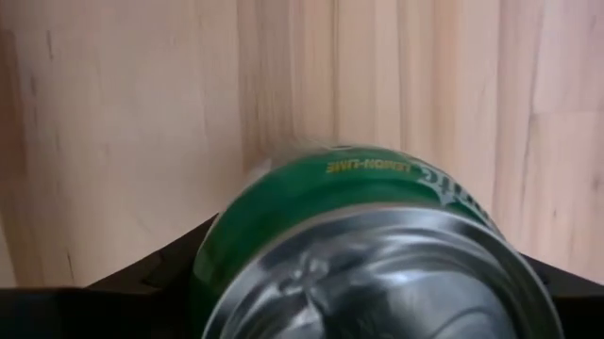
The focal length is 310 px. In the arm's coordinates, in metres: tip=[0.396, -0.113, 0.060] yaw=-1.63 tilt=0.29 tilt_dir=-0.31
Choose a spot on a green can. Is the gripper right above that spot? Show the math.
Green can: at (363, 246)
Going straight down, the gripper lands at: (329, 222)
Gap right in the image ≈ -0.004 m
Gap up in the image ≈ 0.010 m, ignoring height (the point only appears below the landing spot because of the viewpoint)
Image right, in the arm's axes = (cos(yaw), sin(yaw)) = (cos(-1.63), sin(-1.63)) = (-0.059, -0.998)
Image up, in the arm's axes = (-sin(yaw), cos(yaw)) = (0.998, -0.059)
Move = gap right * image right + gap up * image up = -0.004 * (-0.059, -0.998) + 0.010 * (0.998, -0.059) = (0.010, 0.003) m
New position = tip + move = (0.396, -0.113) + (0.010, 0.003) = (0.406, -0.110) m
Distance to move = sqrt(0.010^2 + 0.003^2) = 0.010 m
Lined up (within 0.02 m)? 0.010 < 0.02, so yes
